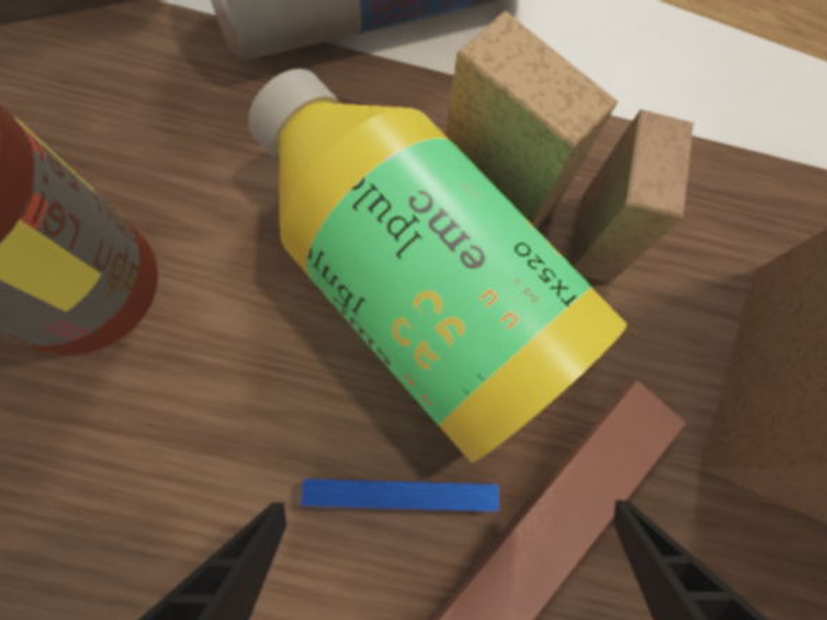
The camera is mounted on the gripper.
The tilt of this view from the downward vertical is 17°.
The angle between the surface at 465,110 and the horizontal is 90°.
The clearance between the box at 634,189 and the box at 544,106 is 0.4 in.
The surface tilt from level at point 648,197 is 1°.
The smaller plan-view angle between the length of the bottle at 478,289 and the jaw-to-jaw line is 49°.
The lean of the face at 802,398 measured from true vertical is 0°.
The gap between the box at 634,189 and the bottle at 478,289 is 0.7 in.
